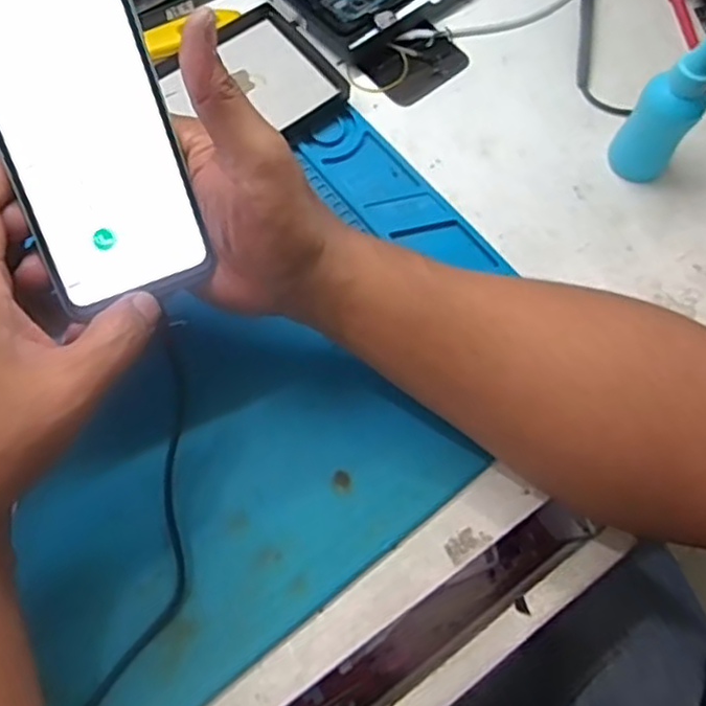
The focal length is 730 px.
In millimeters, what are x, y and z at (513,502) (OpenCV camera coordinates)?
(81, 72, 417)

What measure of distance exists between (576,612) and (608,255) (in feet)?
0.795

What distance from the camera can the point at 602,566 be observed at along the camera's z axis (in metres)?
0.428

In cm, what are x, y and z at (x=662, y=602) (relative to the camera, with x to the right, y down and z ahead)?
(20.3, 15.7, 55.5)

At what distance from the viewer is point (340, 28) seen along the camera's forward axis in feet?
1.611

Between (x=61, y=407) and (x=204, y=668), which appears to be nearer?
(x=61, y=407)

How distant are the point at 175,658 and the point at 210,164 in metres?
0.239

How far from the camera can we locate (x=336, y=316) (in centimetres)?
35.4

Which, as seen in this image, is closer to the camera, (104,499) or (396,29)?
(104,499)

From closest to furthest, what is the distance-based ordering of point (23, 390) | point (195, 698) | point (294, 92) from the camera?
point (23, 390) < point (195, 698) < point (294, 92)

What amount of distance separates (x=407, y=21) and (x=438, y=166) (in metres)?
0.120

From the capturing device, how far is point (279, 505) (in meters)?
0.406

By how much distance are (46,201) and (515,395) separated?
0.766ft

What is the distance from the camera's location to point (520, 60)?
502 millimetres

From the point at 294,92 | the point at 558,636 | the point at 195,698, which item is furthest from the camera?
the point at 558,636

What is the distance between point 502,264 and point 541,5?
0.718 ft

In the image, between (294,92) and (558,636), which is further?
(558,636)

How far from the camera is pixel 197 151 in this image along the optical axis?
0.334 metres

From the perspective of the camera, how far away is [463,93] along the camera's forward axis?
49.3 cm

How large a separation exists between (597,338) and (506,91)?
0.730 ft

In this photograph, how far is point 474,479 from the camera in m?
0.415

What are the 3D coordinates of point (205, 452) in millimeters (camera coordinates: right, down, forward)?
(-80, 49, 405)

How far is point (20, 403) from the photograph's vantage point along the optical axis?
0.289 meters
